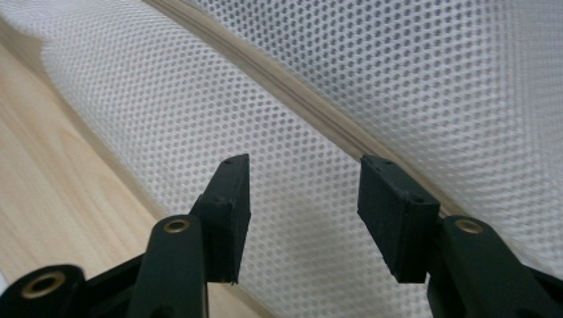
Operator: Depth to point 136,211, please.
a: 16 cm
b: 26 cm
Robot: a
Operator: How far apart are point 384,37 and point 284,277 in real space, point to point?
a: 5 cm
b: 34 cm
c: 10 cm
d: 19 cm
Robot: c
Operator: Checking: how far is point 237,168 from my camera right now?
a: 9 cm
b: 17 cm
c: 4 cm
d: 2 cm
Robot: a
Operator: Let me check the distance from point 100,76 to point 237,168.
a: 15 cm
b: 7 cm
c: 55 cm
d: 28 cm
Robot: a
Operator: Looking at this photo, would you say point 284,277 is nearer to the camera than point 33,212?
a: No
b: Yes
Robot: b
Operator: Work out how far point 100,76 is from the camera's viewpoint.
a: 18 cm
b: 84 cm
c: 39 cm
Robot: a
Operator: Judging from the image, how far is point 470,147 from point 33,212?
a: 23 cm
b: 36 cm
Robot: a
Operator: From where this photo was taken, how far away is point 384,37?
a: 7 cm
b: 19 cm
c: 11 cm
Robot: c
